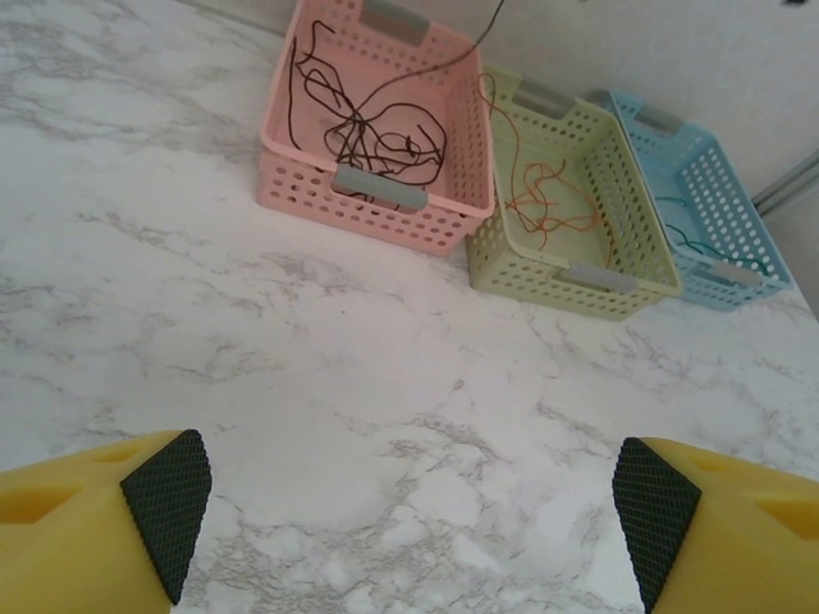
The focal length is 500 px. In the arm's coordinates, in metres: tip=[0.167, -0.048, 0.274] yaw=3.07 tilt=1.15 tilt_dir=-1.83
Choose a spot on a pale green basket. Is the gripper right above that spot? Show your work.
Pale green basket: at (567, 275)
Spot straight below the gripper: (236, 581)
Offset right in the image ≈ 0.231 m
Offset up in the image ≈ 0.254 m
Image right, in the arm's axes = (cos(yaw), sin(yaw)) = (cos(3.07), sin(3.07)) = (-0.997, 0.072)
Image up, in the arm's axes = (-sin(yaw), cos(yaw)) = (-0.072, -0.997)
Move = offset right × image right + offset up × image up = 0.231 × (-0.997, 0.072) + 0.254 × (-0.072, -0.997) = (-0.249, -0.237) m
New position = tip + move = (0.167, -0.048) + (-0.249, -0.237) = (-0.082, -0.285) m
Length of the move = √((-0.249)² + (-0.237)²) = 0.344 m
Lined up (within 0.02 m)? 0.344 ≥ 0.02, so no
